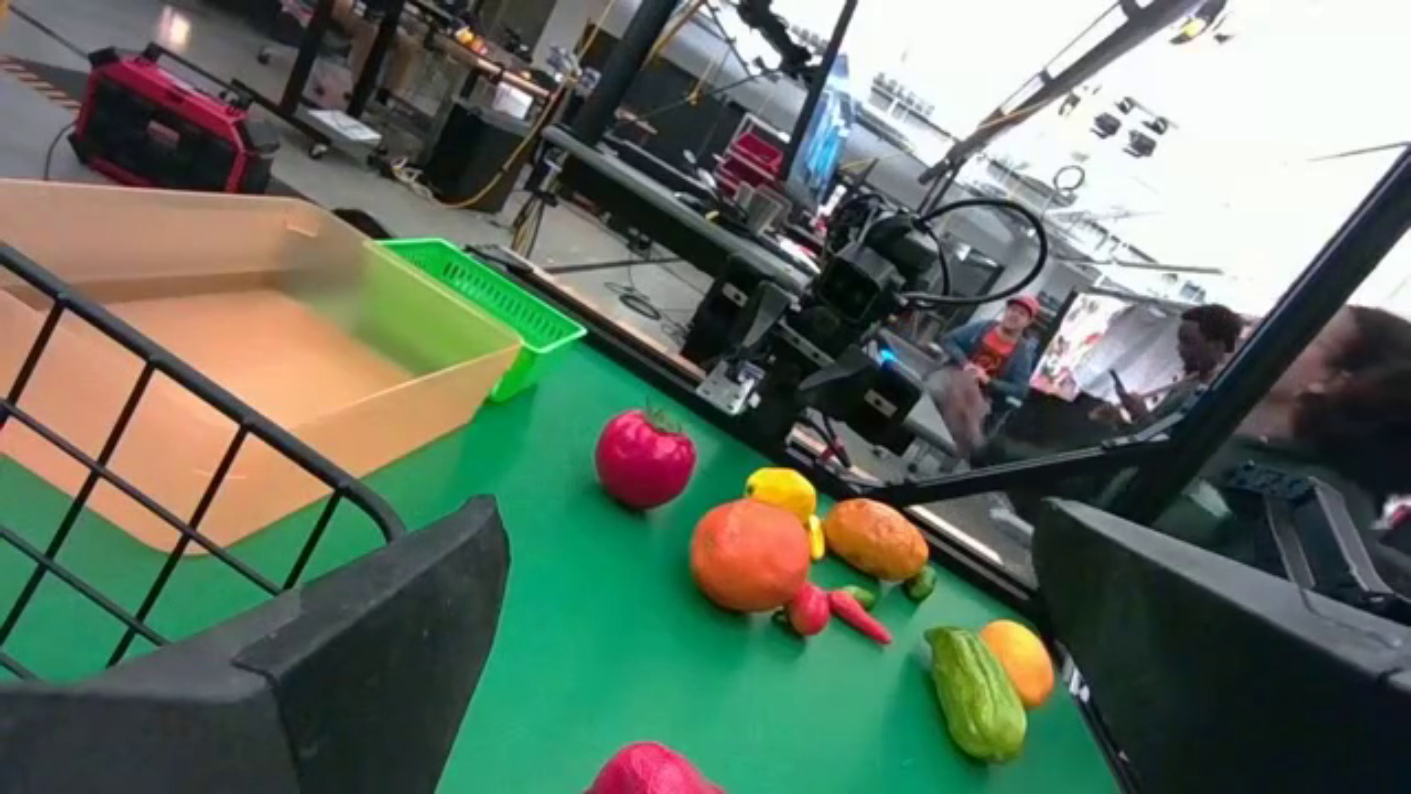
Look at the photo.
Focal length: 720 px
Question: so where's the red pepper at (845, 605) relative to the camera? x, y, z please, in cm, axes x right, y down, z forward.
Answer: (10.1, 15.2, 53.8)

